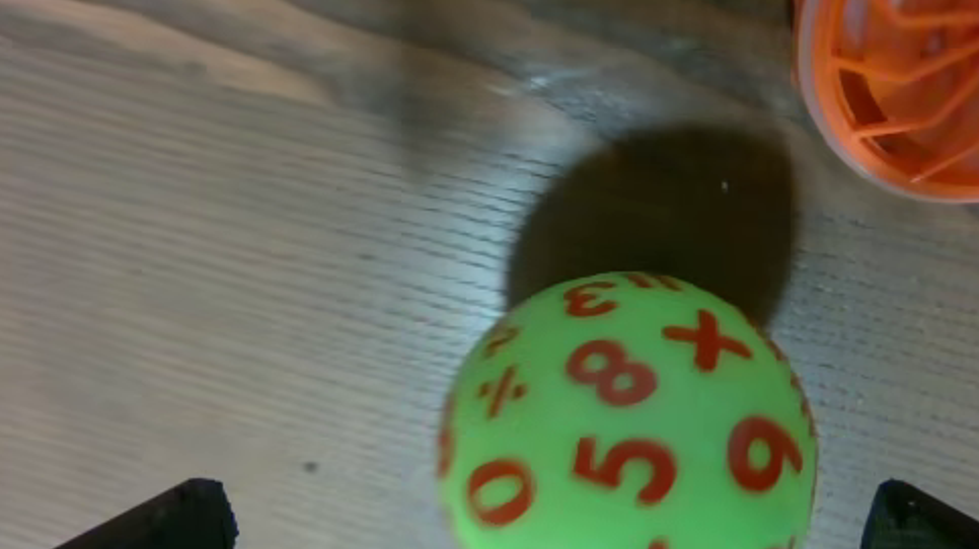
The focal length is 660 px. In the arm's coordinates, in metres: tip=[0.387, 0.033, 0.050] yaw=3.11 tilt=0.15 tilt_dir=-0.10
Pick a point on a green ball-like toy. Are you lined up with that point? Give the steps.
Green ball-like toy: pixel (627, 473)
Spot straight below the gripper: (528, 517)
Gap right in the image ≈ 0.014 m
Gap up in the image ≈ 0.011 m
Image right, in the arm's axes = (cos(yaw), sin(yaw)) = (cos(3.11), sin(3.11)) = (-1.000, 0.032)
Image up, in the arm's axes = (-sin(yaw), cos(yaw)) = (-0.032, -1.000)
Move = gap right · image right + gap up · image up = 0.014 · (-1.000, 0.032) + 0.011 · (-0.032, -1.000) = (-0.014, -0.011) m
Goal = tip + move = (0.387, 0.033) + (-0.014, -0.011) = (0.373, 0.022) m
Distance to move = √((-0.014)² + (-0.011)²) = 0.018 m
Lined up (within 0.02 m)? 0.018 < 0.02, so yes
